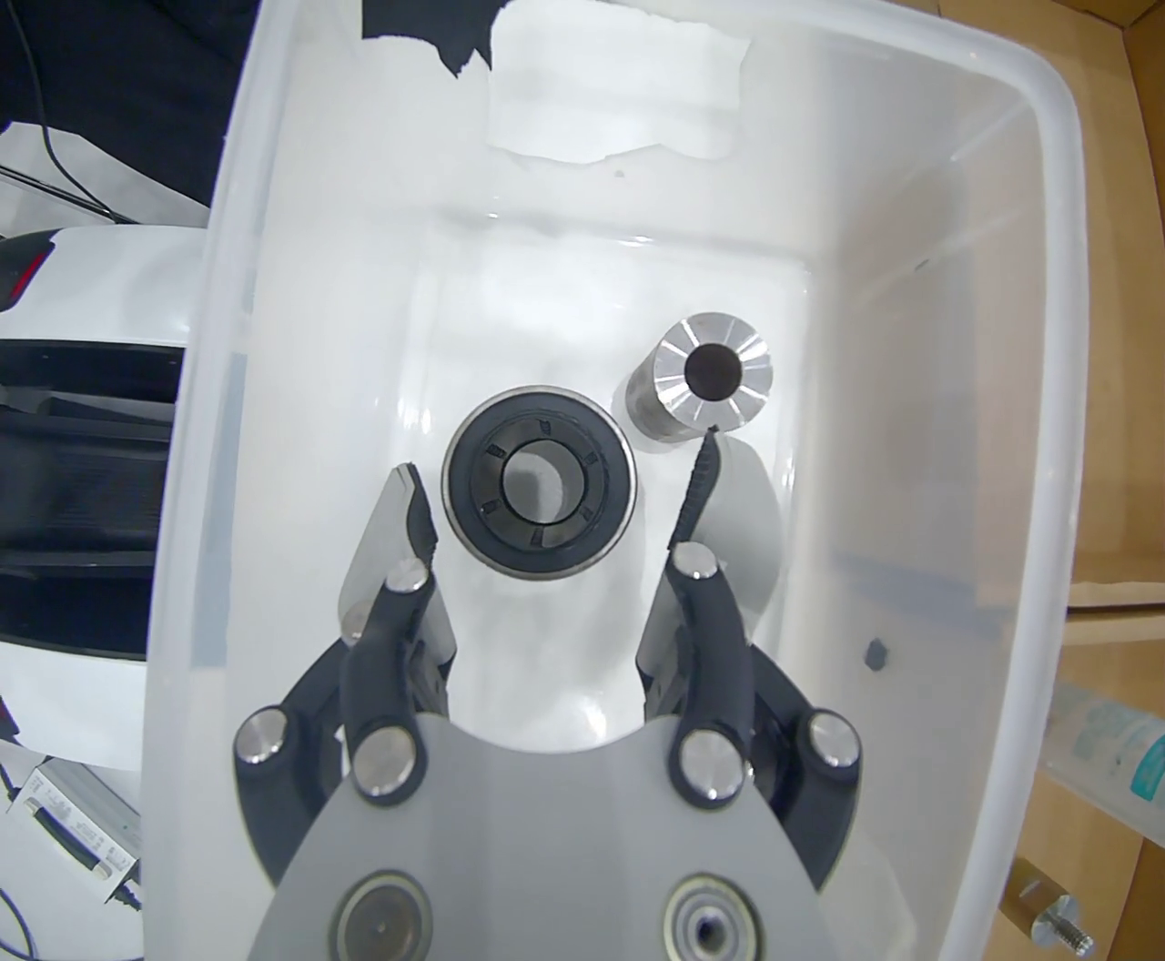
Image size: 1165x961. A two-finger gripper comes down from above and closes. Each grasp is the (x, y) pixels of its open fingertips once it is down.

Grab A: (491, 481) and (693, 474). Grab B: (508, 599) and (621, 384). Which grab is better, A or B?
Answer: B

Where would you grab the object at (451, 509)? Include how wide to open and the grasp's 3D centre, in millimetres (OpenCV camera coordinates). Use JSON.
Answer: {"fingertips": [[486, 381], [602, 577]], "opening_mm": 74, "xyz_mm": [-9, 6, 142]}

